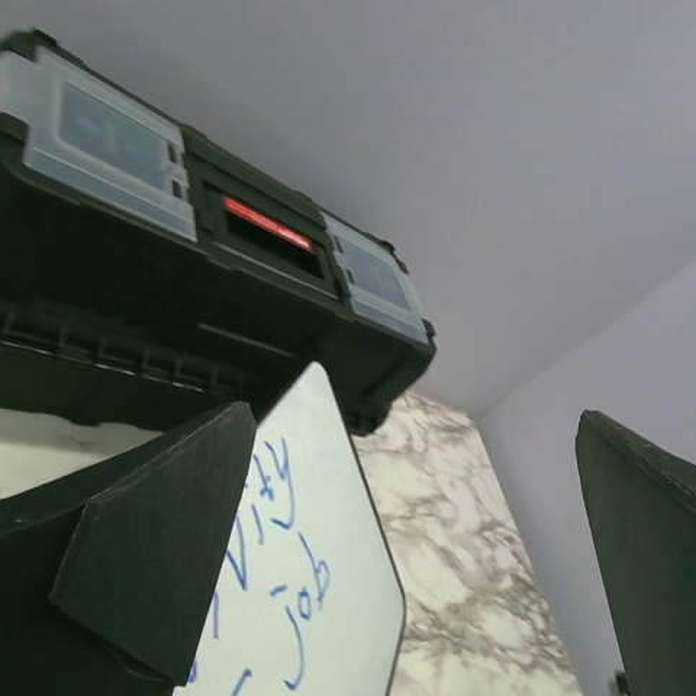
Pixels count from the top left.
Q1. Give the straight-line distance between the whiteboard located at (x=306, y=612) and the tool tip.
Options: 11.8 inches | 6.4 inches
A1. 11.8 inches

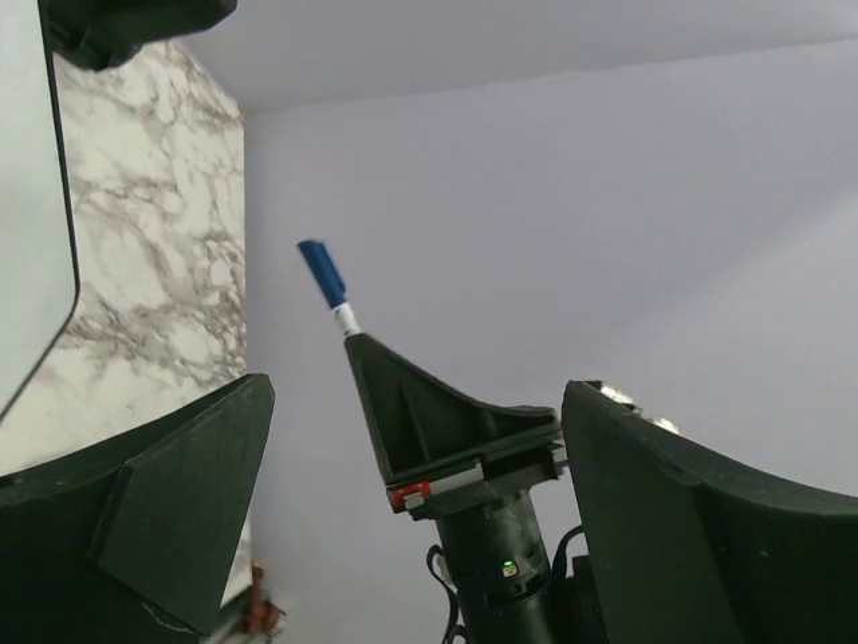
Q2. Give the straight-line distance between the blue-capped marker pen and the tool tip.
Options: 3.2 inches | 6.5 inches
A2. 6.5 inches

